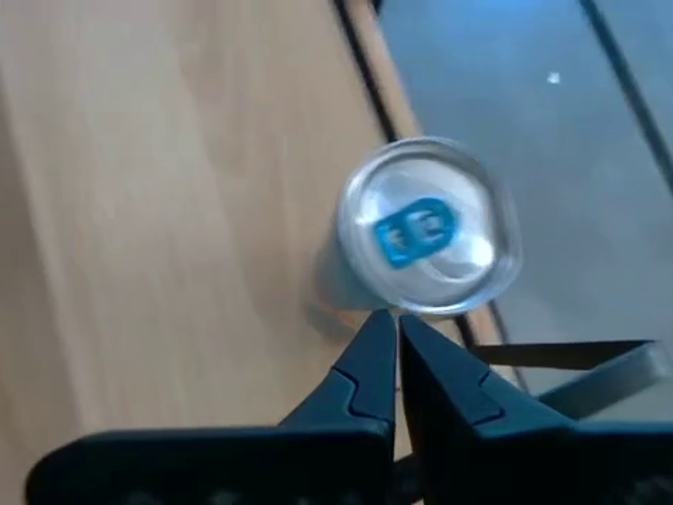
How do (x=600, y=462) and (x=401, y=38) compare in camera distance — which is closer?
(x=600, y=462)

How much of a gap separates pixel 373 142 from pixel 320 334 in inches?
4.74

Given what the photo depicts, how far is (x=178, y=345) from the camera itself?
23.5cm

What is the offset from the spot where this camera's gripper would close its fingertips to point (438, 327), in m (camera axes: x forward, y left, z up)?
(0.147, -0.041, -0.024)

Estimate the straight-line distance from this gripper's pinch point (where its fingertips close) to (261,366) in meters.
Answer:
0.147

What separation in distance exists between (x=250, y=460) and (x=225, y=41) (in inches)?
11.46

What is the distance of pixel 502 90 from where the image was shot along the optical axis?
4.669 feet

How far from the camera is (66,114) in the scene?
0.835 ft

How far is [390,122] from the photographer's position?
30.3cm

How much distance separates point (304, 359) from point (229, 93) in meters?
0.161

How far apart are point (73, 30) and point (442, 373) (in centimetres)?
29.5

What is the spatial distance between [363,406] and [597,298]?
1.472 meters

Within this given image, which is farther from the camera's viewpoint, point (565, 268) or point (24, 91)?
point (565, 268)

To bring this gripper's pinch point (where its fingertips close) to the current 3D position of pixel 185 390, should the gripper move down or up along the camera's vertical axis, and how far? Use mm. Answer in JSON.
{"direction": "down", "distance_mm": 50}

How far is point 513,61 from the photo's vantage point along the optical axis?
4.777 feet

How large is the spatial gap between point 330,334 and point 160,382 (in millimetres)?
88

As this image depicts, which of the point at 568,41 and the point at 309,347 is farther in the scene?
the point at 568,41

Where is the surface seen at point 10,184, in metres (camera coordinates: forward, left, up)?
(0.283, 0.196, 0.041)

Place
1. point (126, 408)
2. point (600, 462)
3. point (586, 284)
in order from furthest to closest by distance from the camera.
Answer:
point (586, 284)
point (126, 408)
point (600, 462)

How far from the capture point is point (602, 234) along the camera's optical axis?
135.7 centimetres

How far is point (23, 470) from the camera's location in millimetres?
250

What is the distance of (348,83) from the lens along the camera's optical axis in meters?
0.286

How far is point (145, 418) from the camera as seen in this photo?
0.225 m

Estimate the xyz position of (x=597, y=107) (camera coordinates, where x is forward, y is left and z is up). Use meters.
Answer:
(1.465, -0.877, 0.486)

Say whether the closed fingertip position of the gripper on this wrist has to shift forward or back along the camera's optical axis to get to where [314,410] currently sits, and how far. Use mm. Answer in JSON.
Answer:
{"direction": "back", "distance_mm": 47}

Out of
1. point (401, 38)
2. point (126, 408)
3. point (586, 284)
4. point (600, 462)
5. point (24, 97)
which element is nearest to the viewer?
point (600, 462)

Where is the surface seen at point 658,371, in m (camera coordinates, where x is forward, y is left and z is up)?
(0.130, -0.097, -0.036)
